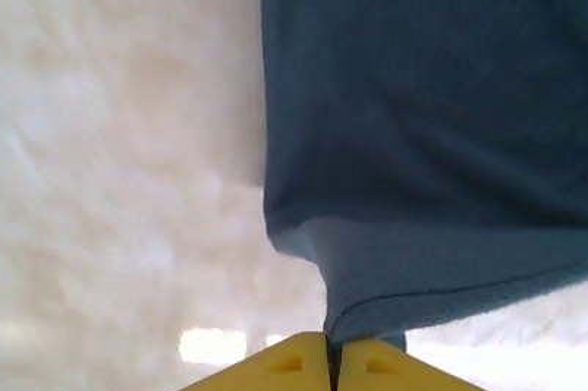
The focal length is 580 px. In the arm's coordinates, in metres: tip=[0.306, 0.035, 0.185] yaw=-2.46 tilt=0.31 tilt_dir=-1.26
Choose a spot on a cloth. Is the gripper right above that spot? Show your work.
Cloth: at (537, 6)
Spot straight below the gripper: (290, 165)
Offset right in the picture ≈ 0.119 m
Offset up in the picture ≈ 0.076 m
Picture right, in the arm's axes = (cos(yaw), sin(yaw)) = (cos(-2.46), sin(-2.46)) = (-0.777, -0.630)
Picture up, in the arm's axes = (-sin(yaw), cos(yaw)) = (0.630, -0.777)
Move = offset right × picture right + offset up × picture up = 0.119 × (-0.777, -0.630) + 0.076 × (0.630, -0.777) = (-0.045, -0.134) m
Target = tip + move = (0.306, 0.035) + (-0.045, -0.134) = (0.261, -0.099) m
Distance to move = √((-0.045)² + (-0.134)²) = 0.141 m
Lined up (within 0.02 m)? 0.141 ≥ 0.02, so no
